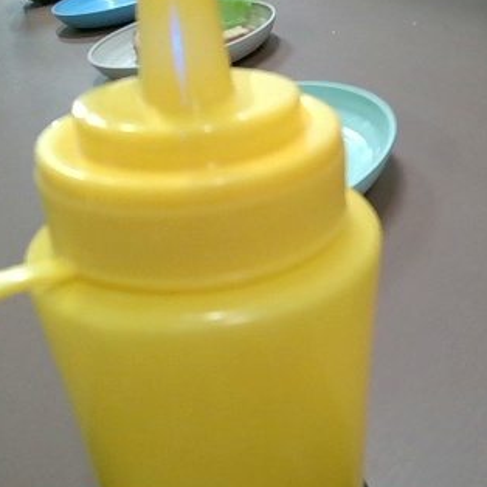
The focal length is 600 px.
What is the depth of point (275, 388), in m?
0.077
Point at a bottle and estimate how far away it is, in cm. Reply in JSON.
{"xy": [208, 331], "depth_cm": 7.2}
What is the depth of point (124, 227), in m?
0.070
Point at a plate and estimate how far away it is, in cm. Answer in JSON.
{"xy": [368, 115], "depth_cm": 39.8}
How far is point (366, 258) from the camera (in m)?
0.081
